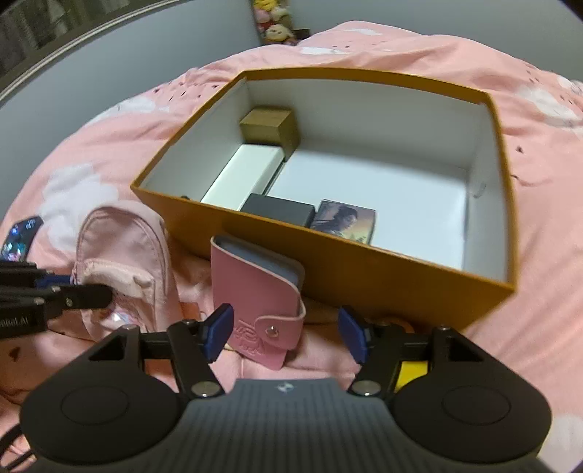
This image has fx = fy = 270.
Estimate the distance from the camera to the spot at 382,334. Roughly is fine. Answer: About 9 centimetres
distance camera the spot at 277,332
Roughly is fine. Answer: About 19 centimetres
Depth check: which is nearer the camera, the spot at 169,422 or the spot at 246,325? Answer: The spot at 169,422
